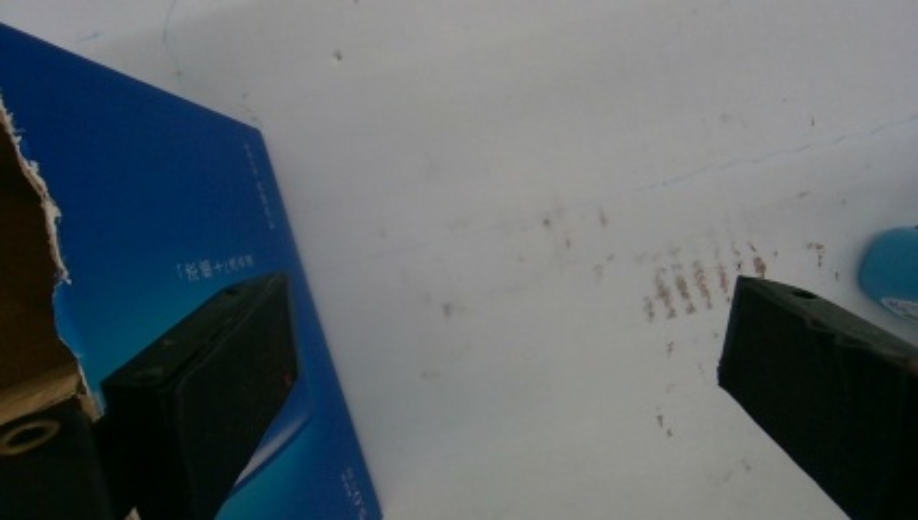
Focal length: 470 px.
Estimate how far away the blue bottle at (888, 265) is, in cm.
25.9
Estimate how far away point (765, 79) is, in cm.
25.5
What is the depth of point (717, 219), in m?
0.265
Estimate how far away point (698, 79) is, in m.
0.256
